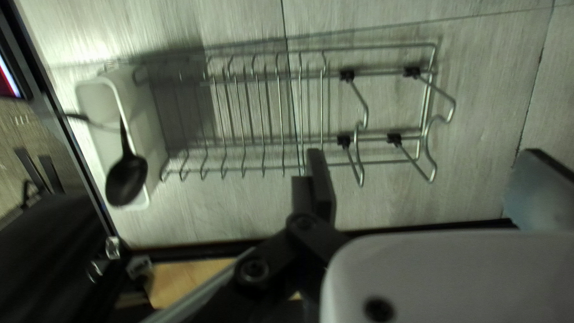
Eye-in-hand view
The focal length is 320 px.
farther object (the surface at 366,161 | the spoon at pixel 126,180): surface at 366,161
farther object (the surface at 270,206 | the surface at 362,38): surface at 270,206
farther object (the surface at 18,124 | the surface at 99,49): surface at 18,124
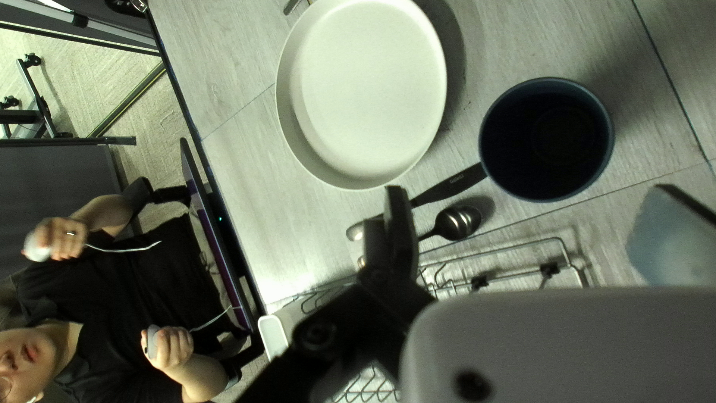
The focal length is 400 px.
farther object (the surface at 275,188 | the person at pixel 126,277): person at pixel 126,277
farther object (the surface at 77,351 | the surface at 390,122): surface at 77,351
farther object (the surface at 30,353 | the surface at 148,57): surface at 148,57
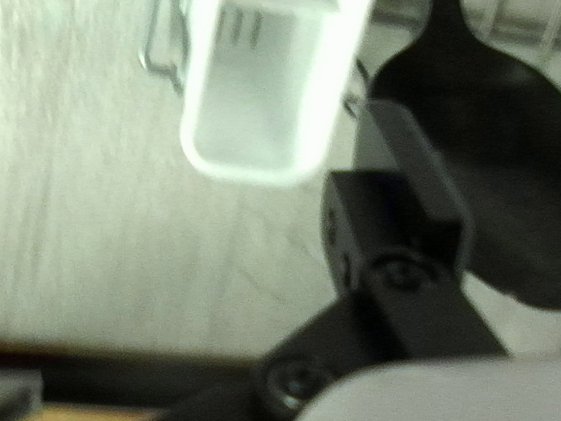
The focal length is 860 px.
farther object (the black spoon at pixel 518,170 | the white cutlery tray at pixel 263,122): white cutlery tray
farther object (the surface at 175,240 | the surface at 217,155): surface at 175,240
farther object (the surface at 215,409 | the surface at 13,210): surface at 13,210
